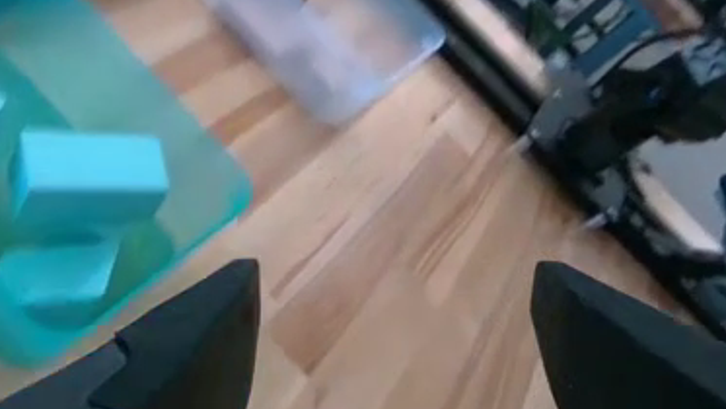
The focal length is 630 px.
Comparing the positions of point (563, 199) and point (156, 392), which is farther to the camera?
point (563, 199)

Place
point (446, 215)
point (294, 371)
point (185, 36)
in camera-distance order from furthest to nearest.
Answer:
1. point (446, 215)
2. point (185, 36)
3. point (294, 371)

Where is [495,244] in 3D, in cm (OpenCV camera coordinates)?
(10.7, 3.2, 51.5)

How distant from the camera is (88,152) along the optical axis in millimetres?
271

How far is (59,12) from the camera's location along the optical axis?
12.55 inches

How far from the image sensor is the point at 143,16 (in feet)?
1.371

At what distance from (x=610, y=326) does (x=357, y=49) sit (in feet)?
1.562

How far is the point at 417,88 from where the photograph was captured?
1.877 ft

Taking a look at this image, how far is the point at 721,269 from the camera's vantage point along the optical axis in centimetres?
62.0

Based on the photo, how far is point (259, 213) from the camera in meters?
0.390

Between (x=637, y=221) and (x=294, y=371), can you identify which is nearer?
(x=294, y=371)

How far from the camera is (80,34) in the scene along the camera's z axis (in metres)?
0.319

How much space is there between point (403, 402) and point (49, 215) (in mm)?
225

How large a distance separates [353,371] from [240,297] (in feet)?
0.958

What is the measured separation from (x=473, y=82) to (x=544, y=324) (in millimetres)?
551

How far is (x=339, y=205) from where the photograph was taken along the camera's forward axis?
0.436m

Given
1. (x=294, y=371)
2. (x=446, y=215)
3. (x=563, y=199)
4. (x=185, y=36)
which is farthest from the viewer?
(x=563, y=199)

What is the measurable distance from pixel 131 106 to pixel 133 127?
0.014 meters

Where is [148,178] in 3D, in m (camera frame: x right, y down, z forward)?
(-0.096, -0.012, 0.281)

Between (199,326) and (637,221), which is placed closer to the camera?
(199,326)

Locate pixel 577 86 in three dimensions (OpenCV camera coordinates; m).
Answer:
(0.245, -0.135, 0.721)

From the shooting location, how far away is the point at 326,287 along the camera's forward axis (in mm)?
391

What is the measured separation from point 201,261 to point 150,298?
0.038 m
